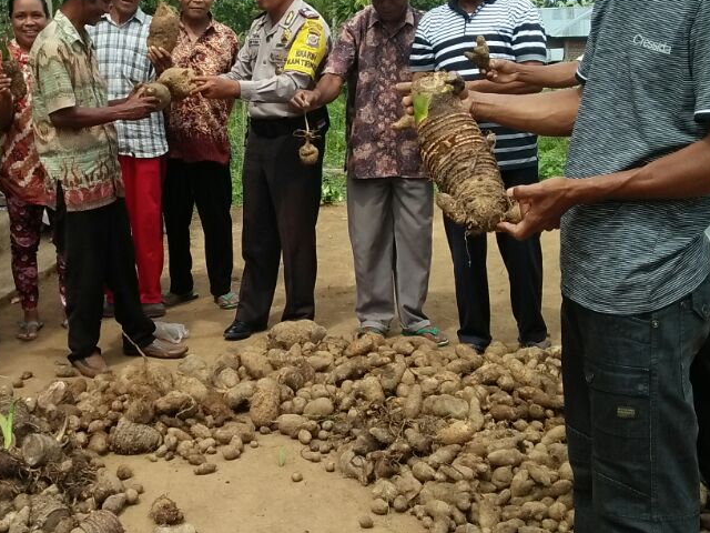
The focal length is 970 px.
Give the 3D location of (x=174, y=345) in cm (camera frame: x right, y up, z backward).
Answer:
(-101, -44, -537)

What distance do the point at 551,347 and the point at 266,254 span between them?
1.66 m

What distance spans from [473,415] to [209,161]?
8.63 ft

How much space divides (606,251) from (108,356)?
3.63 m

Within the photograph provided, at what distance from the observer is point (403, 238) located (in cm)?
543

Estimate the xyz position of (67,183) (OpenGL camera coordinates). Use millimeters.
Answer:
(-1427, 409, -4688)

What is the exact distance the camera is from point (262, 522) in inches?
146

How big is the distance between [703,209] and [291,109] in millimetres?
3248

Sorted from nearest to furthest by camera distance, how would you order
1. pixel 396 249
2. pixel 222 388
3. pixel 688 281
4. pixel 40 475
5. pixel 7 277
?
1. pixel 688 281
2. pixel 40 475
3. pixel 222 388
4. pixel 396 249
5. pixel 7 277

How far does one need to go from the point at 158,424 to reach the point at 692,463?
253cm

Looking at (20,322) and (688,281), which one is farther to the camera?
(20,322)

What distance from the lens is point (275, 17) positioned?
5.43m

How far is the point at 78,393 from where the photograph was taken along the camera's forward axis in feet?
14.8

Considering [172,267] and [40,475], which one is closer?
[40,475]

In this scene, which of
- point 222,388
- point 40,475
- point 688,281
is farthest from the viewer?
point 222,388

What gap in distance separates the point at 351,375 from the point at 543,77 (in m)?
1.85

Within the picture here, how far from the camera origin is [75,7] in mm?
4637

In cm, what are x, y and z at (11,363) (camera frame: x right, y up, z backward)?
(-192, -55, -529)

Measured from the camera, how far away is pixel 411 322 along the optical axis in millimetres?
5601

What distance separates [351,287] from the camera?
6.94 metres

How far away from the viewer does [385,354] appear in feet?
16.2

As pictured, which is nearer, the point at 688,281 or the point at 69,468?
the point at 688,281

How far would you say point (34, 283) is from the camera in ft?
18.9
